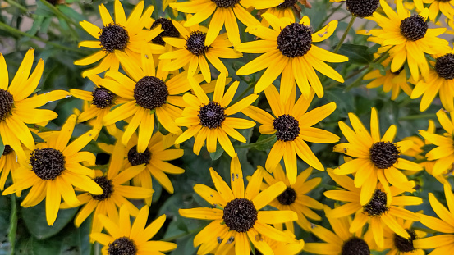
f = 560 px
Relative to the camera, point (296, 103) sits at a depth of 30.0 centimeters.
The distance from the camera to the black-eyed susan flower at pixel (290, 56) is 28.8 centimeters.
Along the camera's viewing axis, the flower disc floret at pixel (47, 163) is 28.6 centimeters out.
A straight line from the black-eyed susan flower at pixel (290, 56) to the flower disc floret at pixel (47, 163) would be 13.6 centimeters long.
